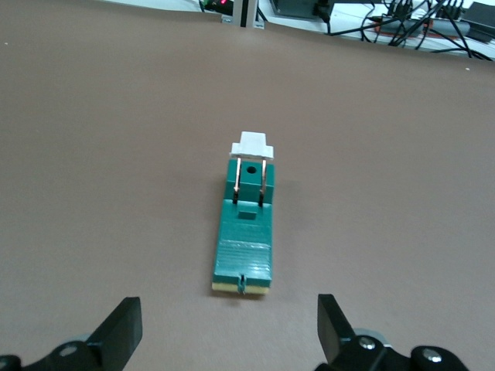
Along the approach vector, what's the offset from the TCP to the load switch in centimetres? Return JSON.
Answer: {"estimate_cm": 7.6}
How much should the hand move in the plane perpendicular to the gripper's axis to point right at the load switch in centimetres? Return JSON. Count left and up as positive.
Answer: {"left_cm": -0.7, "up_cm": 2.5}
